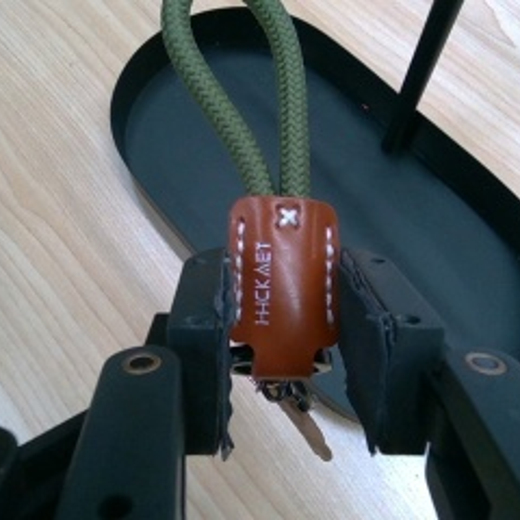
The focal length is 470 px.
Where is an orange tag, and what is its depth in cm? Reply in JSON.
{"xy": [284, 243], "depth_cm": 9.9}
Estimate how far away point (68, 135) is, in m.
0.316
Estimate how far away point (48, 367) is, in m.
0.263
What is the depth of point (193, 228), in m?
0.289
